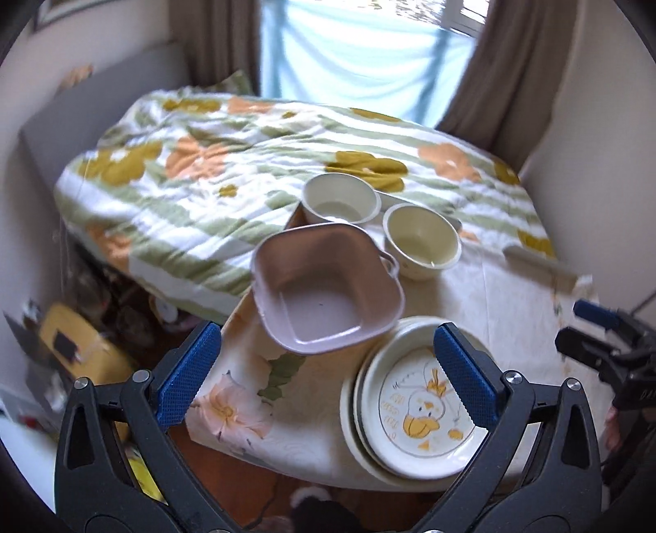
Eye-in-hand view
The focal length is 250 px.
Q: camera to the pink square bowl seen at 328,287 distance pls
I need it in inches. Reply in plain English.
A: The range from the camera to the pink square bowl seen at 328,287 is 12.6 in.
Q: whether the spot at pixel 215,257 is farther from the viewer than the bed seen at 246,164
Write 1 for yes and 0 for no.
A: 0
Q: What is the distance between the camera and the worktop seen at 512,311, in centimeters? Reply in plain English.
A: Along the camera's viewing axis, the worktop seen at 512,311 is 32.2 cm out.
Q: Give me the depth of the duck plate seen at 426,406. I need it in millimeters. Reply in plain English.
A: The duck plate seen at 426,406 sits 229 mm from the camera.
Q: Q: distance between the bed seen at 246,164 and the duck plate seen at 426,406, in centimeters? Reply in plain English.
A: The segment joining the bed seen at 246,164 and the duck plate seen at 426,406 has a length of 81.8 cm.
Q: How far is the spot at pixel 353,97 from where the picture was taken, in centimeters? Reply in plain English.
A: The depth of the spot at pixel 353,97 is 120.1 cm.
